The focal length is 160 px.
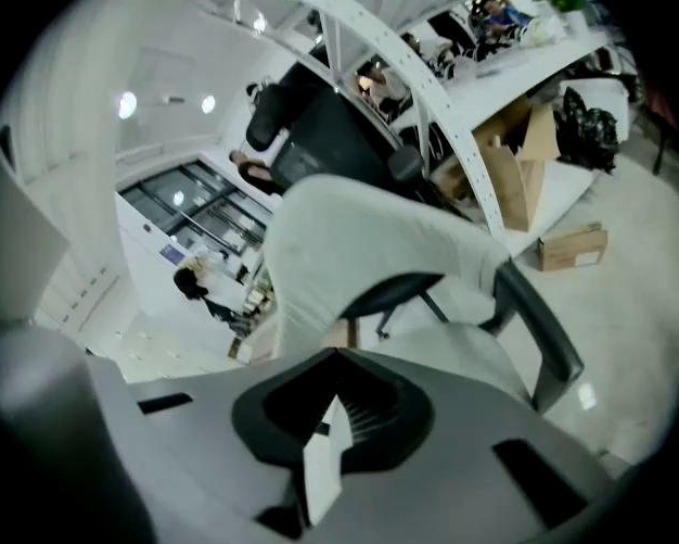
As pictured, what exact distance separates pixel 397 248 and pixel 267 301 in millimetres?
2280

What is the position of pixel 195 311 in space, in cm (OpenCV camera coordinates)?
(-231.0, 64.6, 209.8)

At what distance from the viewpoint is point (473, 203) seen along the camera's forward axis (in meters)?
0.637

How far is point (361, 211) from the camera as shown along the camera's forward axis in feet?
0.747

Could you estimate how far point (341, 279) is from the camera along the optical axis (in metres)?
0.360

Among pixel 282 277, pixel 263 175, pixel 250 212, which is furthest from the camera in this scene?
pixel 250 212

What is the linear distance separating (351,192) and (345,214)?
0.115 ft

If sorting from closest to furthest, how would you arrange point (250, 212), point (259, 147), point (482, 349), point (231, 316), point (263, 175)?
point (482, 349)
point (259, 147)
point (263, 175)
point (231, 316)
point (250, 212)

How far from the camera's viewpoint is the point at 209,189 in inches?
151.13

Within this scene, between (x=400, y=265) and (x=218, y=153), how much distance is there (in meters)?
7.194

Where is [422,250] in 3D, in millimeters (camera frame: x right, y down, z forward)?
(121, -31, 222)

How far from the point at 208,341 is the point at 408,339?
2.915 meters

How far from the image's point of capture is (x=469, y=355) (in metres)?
0.228

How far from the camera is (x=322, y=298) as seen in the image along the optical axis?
0.393 m

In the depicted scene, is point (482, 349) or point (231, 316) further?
point (231, 316)

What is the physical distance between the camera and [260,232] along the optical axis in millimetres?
4428

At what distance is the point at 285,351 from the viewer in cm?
37.6

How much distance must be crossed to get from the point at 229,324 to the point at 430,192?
2.895 meters

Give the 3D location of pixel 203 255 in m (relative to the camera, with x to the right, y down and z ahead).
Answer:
(-2.419, -0.274, 2.398)

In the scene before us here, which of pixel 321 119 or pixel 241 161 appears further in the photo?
pixel 241 161

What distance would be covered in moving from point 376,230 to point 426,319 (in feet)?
2.249

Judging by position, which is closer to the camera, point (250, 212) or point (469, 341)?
point (469, 341)

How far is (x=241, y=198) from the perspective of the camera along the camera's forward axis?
14.952ft
